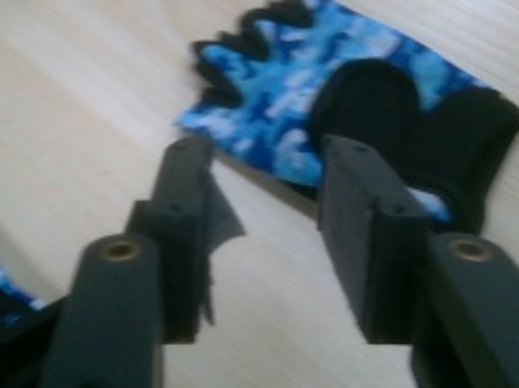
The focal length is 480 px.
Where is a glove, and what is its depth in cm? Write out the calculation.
Position in the image: (317, 73)
Endpoints: (213, 41), (492, 180)
Size in pixels = sqrt((492 - 213)^2 + (180 - 41)^2) = 312 px
Real size ≈ 12.0 cm
Depth = focal length * real size / size in pixels = 480 * 12.0 / 312 = 18.5 cm
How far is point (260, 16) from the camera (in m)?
0.21
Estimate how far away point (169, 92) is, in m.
0.20
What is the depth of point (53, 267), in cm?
17.0
